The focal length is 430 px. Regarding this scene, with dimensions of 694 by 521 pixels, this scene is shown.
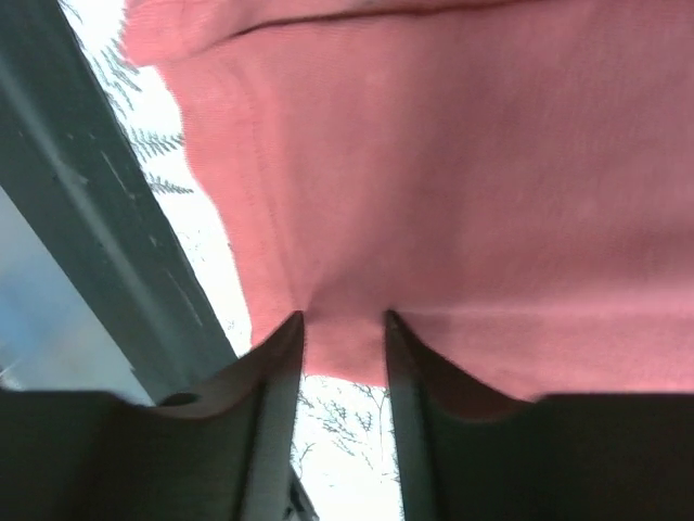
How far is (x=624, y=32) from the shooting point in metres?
0.076

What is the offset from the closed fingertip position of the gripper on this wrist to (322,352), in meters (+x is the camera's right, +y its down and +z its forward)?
(-0.009, 0.016, 0.021)

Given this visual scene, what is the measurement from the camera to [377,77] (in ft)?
0.322

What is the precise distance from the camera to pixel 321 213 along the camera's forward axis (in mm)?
130

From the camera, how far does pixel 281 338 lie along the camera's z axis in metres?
0.116

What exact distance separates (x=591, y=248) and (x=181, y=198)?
0.462ft

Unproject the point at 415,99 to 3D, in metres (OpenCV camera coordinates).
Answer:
(0.016, -0.038, 0.098)

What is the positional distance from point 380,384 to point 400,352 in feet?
0.228

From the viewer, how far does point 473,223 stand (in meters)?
0.113

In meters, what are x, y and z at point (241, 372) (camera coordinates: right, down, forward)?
(-0.023, 0.023, 0.091)

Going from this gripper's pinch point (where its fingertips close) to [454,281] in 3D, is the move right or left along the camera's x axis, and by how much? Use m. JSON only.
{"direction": "right", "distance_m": 0.033}

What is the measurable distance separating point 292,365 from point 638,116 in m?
0.100

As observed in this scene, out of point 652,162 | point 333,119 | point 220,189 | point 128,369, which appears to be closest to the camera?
point 652,162

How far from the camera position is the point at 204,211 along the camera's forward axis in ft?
0.539

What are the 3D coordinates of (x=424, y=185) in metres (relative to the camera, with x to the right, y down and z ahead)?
(0.020, -0.021, 0.112)

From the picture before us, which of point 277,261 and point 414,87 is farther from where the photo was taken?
point 277,261

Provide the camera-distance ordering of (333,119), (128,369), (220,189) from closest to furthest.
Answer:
(333,119) < (220,189) < (128,369)

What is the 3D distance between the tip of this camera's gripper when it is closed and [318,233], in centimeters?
3.3

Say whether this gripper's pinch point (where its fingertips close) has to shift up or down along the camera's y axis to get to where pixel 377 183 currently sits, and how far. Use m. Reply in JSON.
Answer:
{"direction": "up", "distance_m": 0.041}

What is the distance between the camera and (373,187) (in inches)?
4.63

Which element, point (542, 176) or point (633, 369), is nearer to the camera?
point (542, 176)

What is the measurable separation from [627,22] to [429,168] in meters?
0.048

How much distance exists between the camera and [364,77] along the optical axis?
0.099 m

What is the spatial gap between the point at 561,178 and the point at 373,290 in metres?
0.066

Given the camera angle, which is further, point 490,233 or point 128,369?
point 128,369

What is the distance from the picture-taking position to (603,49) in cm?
7.8

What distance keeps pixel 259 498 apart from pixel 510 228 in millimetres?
84
